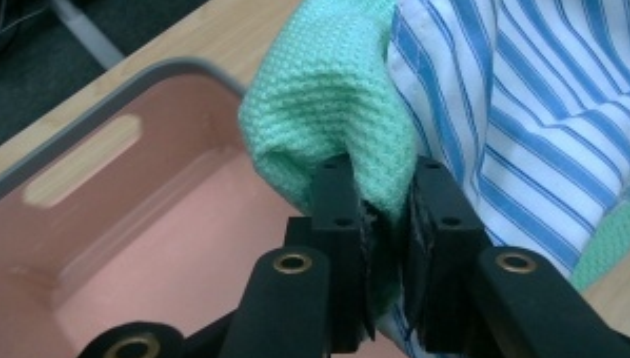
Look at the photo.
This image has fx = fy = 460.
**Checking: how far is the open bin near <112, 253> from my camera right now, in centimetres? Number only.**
33.7

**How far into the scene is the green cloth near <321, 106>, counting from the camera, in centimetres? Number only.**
9.2

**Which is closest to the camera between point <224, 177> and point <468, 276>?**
point <468, 276>

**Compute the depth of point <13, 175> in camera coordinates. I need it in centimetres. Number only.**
28.3

